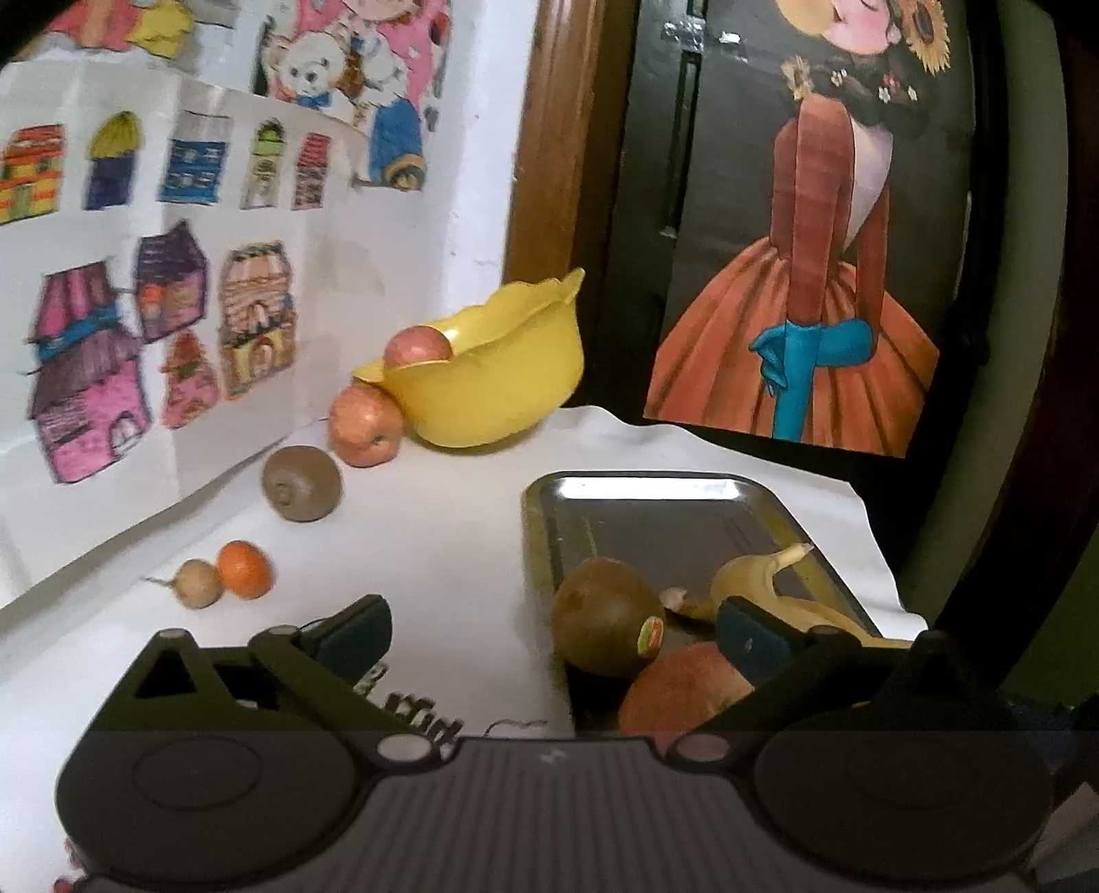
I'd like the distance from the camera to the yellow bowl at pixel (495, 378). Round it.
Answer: 38 cm
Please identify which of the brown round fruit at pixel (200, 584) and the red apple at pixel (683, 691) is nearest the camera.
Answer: The red apple
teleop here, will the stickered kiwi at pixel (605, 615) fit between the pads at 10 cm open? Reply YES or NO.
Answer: YES
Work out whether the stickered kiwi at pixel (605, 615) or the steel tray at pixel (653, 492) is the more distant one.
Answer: The steel tray
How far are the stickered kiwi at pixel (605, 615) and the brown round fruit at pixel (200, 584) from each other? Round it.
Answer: 21 cm
